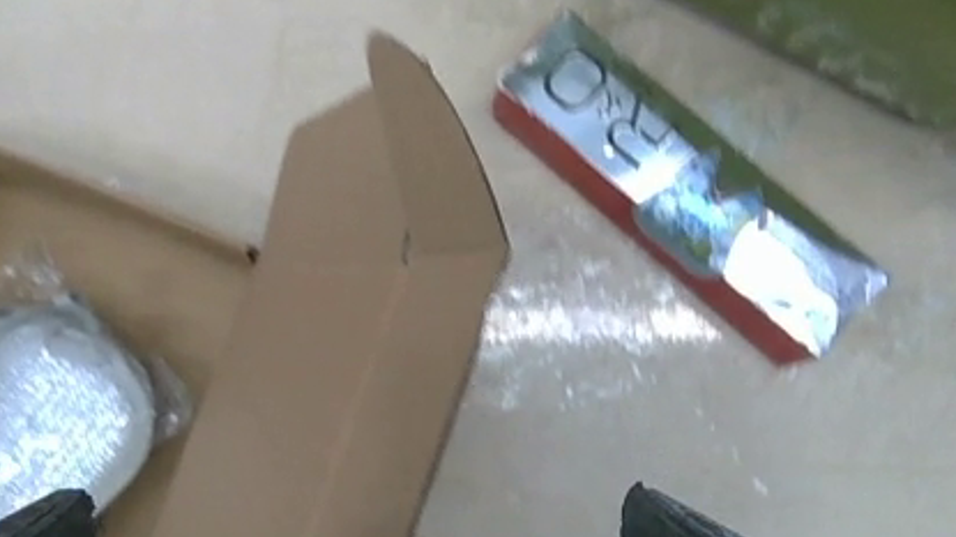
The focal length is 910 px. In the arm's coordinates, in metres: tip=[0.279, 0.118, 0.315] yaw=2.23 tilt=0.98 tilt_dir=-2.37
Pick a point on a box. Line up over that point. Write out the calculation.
Box: pixel (938, 10)
Going straight down, the gripper lands at: (458, 493)
Gap right in the image ≈ 0.175 m
Gap up in the image ≈ 0.168 m
Image right, in the arm's axes = (cos(yaw), sin(yaw)) = (cos(2.23), sin(2.23)) = (-0.612, 0.790)
Image up, in the arm's axes = (-sin(yaw), cos(yaw)) = (-0.790, -0.612)
Move = gap right × image right + gap up × image up = 0.175 × (-0.612, 0.790) + 0.168 × (-0.790, -0.612) = (-0.240, 0.035) m
Goal = tip + move = (0.279, 0.118) + (-0.240, 0.035) = (0.039, 0.153) m
Distance to move = √((-0.240)² + 0.035²) = 0.243 m
Lined up before moving (within 0.02 m)? 0.243 ≥ 0.02, so no
